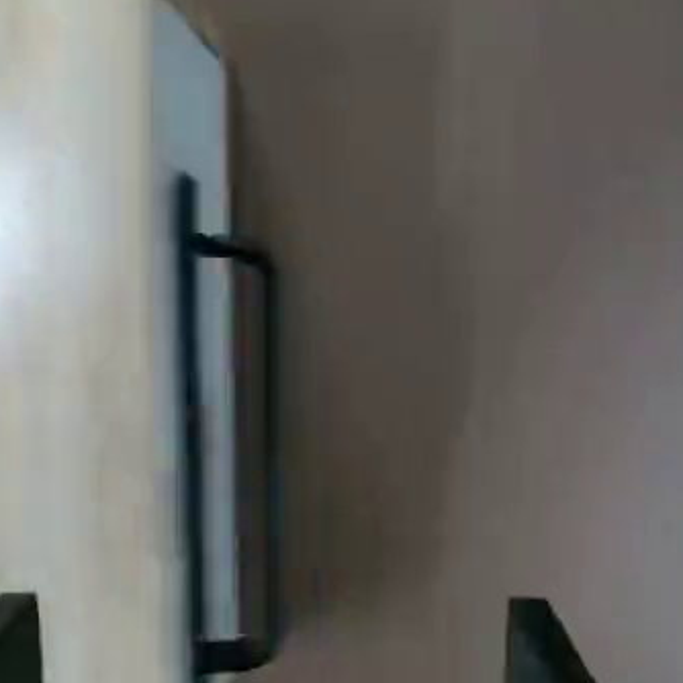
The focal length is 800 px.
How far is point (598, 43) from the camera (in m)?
0.40
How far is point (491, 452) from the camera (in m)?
0.44
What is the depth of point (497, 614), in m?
0.46
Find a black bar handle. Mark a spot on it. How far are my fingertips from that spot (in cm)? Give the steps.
Where the fingertips would meet: at (278, 608), depth ≈ 15.6 cm
Black bar handle: at (215, 655), depth ≈ 29.5 cm
Forward = object depth - fingertip depth = 29.5 - 15.6 = 13.9 cm
Right of the fingertips ≈ -3.1 cm
Down from the fingertips ≈ 6.3 cm
Distance = sqrt(forward^2 + right^2 + down^2) = sqrt(13.9^2 + (-3.1)^2 + 6.3^2) = 15.6 cm
